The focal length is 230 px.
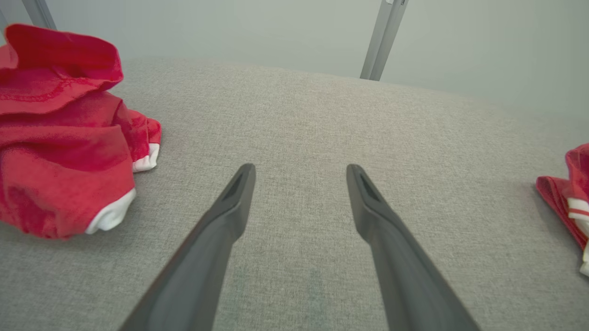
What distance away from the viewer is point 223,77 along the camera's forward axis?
31.3 centimetres

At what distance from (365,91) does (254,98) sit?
0.530 ft

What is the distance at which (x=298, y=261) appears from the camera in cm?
15.4

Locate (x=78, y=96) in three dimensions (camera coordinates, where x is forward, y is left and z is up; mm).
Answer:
(142, 142, 45)

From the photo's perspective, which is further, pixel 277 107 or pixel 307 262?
pixel 277 107

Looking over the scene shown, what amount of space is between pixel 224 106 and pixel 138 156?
0.108 meters

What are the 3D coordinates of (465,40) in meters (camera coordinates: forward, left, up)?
(0.634, -0.488, 0.359)

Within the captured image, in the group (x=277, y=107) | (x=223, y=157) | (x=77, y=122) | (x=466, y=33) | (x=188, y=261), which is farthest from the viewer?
(x=466, y=33)

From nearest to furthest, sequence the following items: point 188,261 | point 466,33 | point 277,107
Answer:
point 188,261, point 277,107, point 466,33

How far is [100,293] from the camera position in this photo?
0.423 ft

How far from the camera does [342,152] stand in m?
0.228

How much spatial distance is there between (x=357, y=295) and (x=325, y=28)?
669 mm

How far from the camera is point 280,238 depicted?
16.2cm

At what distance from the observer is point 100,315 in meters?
0.122

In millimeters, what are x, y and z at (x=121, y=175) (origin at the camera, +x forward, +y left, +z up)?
(153, 118, -7)

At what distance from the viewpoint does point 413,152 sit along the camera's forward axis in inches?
9.40

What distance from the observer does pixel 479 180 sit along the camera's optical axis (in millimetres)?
221

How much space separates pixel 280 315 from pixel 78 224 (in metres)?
0.122

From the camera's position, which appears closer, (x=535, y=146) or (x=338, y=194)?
(x=338, y=194)

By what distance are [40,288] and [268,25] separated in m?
0.680

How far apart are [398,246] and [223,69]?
33.4 cm

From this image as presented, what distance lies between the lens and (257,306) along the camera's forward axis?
0.443 feet

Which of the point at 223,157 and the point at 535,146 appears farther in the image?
the point at 535,146
